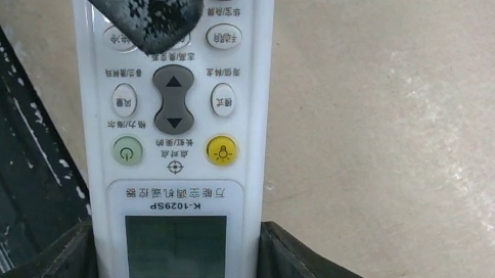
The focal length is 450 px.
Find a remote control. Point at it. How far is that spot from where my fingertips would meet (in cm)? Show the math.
Where the fingertips would meet: at (179, 218), depth ~ 14.8 cm
Remote control: at (175, 103), depth ~ 11.1 cm
Ahead = object depth - fingertip depth = 11.1 - 14.8 = -3.7 cm
Right of the fingertips ~ -0.1 cm
Down from the fingertips ~ -3.5 cm
Straight-line distance = sqrt(ahead**2 + right**2 + down**2) = sqrt((-3.7)**2 + (-0.1)**2 + (-3.5)**2) = 5.1 cm
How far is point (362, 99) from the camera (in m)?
0.257
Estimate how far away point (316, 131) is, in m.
0.259
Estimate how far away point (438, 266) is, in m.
0.251
